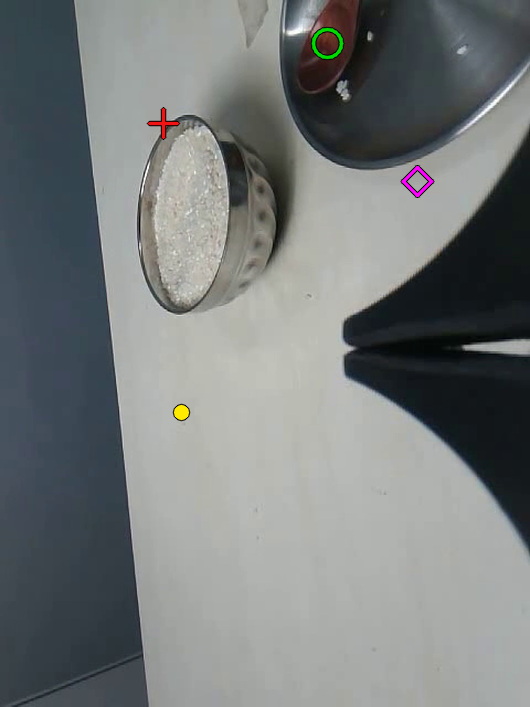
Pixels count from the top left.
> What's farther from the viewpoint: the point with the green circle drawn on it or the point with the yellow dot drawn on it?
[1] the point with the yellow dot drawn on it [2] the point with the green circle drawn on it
1
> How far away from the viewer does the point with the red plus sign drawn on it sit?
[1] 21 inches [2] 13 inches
1
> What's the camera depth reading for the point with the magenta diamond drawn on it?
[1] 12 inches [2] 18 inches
1
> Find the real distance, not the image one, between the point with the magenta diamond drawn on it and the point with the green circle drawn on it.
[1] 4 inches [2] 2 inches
1
